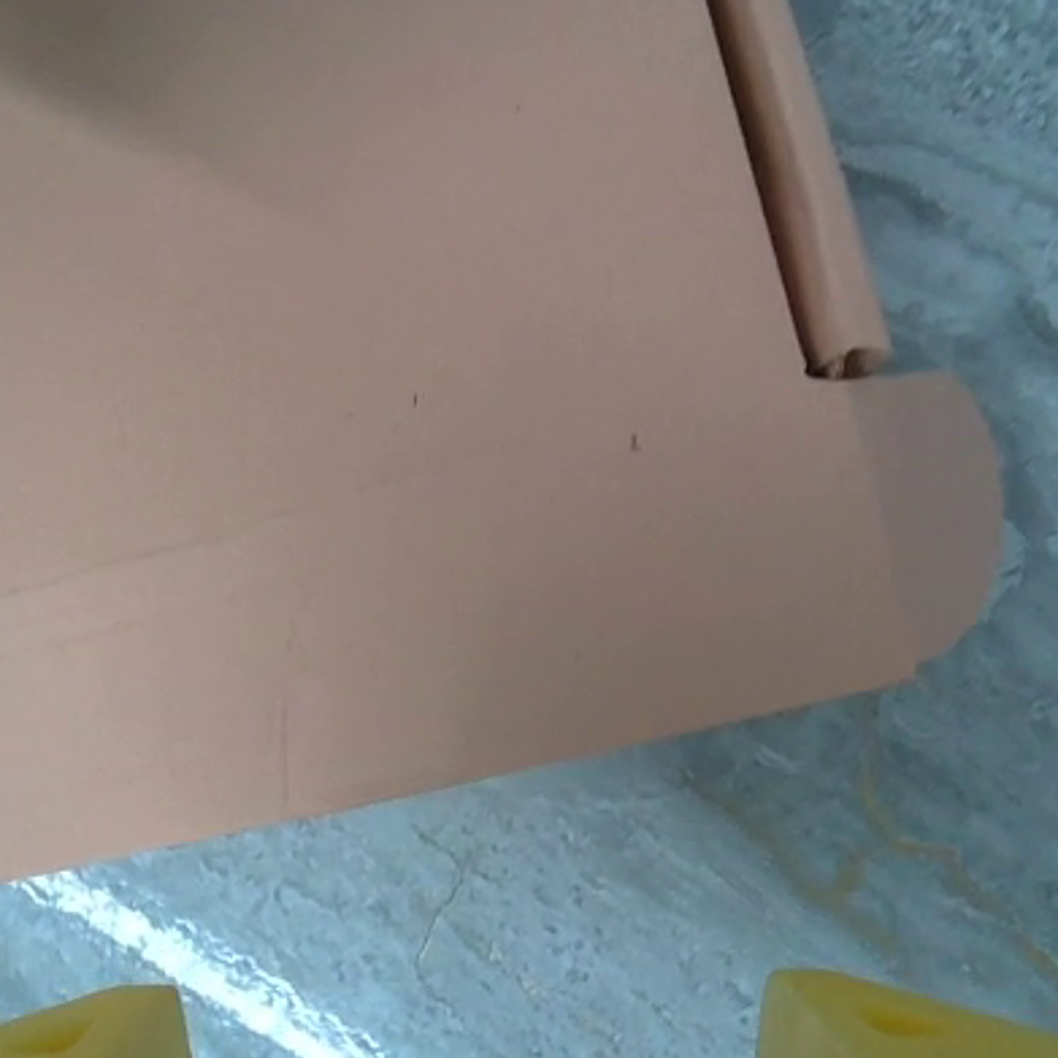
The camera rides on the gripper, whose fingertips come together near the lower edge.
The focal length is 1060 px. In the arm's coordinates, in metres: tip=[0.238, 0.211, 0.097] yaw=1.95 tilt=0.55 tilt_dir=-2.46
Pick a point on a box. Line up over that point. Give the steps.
Box: pixel (339, 401)
Where the gripper would land: (560, 877)
Error right in the picture ≈ -0.024 m
Error up in the picture ≈ 0.070 m
Picture right, in the arm's axes = (cos(yaw), sin(yaw)) = (cos(1.95), sin(1.95)) = (-0.370, 0.929)
Picture up, in the arm's axes = (-sin(yaw), cos(yaw)) = (-0.929, -0.370)
Move = error right · picture right + error up · picture up = -0.024 · (-0.370, 0.929) + 0.070 · (-0.929, -0.370) = (-0.056, -0.048) m
New position = tip + move = (0.238, 0.211) + (-0.056, -0.048) = (0.182, 0.163) m
Distance to move = √((-0.056)² + (-0.048)²) = 0.074 m
Lined up before moving (within 0.02 m)? 0.074 ≥ 0.02, so no
